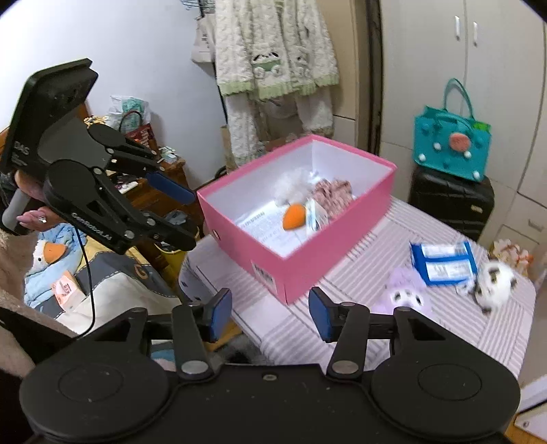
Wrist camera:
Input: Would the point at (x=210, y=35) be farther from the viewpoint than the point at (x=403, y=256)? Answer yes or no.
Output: Yes
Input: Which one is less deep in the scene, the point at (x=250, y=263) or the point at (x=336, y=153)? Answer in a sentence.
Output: Of the point at (x=250, y=263) and the point at (x=336, y=153), the lower depth value goes to the point at (x=250, y=263).
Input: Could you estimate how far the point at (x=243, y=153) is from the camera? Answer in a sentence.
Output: By my estimate, the point at (x=243, y=153) is 104.4 centimeters from the camera.
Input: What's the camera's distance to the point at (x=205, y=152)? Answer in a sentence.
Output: From where the picture was taken, the point at (x=205, y=152) is about 151.9 centimeters away.
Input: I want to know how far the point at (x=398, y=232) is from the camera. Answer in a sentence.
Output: From the lens, the point at (x=398, y=232) is about 42.2 centimeters away.
